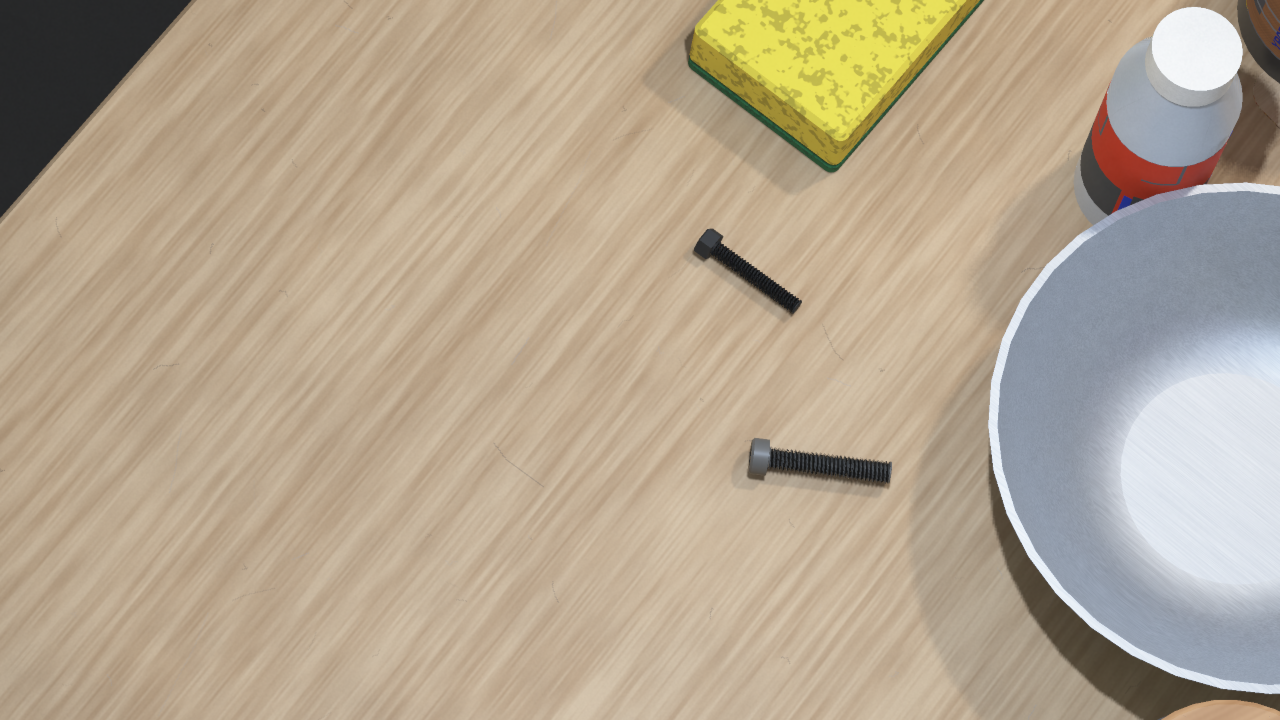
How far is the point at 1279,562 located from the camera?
1597mm

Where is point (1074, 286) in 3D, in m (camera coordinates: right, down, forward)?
(0.147, -0.025, 1.593)

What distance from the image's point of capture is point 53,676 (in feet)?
5.102

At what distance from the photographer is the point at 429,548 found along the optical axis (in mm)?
1580

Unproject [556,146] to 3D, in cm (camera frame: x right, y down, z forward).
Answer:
(-2.9, -7.4, 163.6)

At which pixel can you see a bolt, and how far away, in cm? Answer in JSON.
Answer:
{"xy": [744, 269], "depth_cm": 161.8}

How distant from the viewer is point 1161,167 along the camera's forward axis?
1.576m

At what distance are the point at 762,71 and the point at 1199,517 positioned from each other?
8.41 inches

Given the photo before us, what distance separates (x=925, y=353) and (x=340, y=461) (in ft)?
0.672

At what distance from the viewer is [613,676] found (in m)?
1.569

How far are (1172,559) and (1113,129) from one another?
0.148m

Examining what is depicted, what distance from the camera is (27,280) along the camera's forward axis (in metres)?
1.604

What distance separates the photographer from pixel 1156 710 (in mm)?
1580

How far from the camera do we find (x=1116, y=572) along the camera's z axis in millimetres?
1585

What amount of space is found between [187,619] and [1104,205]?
345 millimetres
